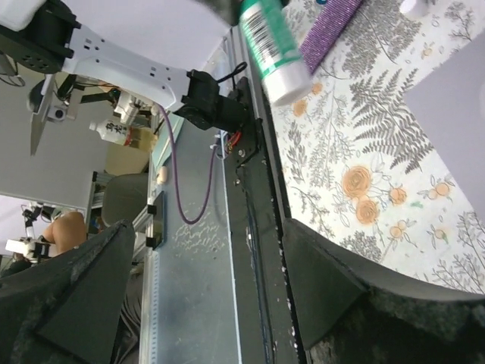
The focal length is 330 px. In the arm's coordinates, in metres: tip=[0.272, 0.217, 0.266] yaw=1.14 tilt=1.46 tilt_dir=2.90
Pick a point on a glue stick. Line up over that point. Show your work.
Glue stick: pixel (286, 77)
Spot straight below the gripper: (484, 281)
Gap right in the image ≈ 0.050 m, ignoring height (the point only appears left of the landing spot because of the viewpoint)
Gap up in the image ≈ 0.053 m
Image right, in the arm's axes = (cos(yaw), sin(yaw)) = (cos(1.14), sin(1.14)) = (0.418, 0.909)
Image up, in the arm's axes = (-sin(yaw), cos(yaw)) = (-0.909, 0.418)
Move = gap right * image right + gap up * image up = 0.050 * (0.418, 0.909) + 0.053 * (-0.909, 0.418) = (-0.027, 0.068) m
Target = tip + move = (0.272, 0.217) + (-0.027, 0.068) = (0.245, 0.285) m
Distance to move = sqrt((-0.027)^2 + 0.068^2) = 0.073 m
Lined up before the move (within 0.02 m)? 0.073 >= 0.02, so no
